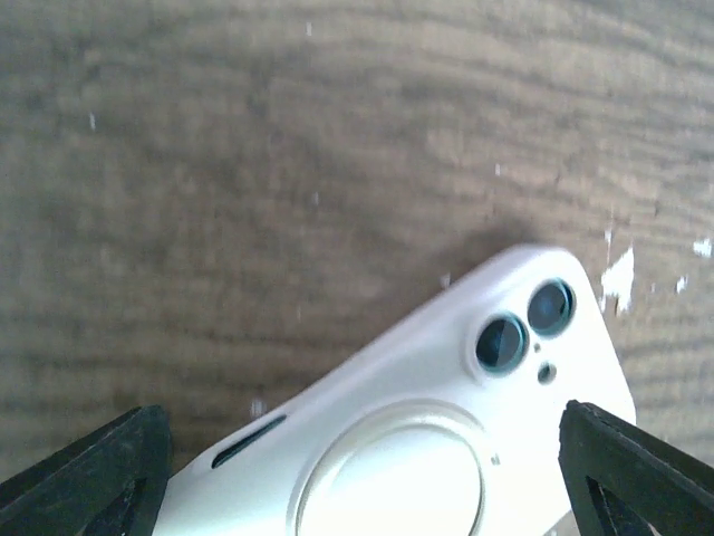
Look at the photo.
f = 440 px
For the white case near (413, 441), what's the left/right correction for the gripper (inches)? right 0.5 inches
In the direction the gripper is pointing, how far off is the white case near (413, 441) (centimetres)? 1.3 centimetres
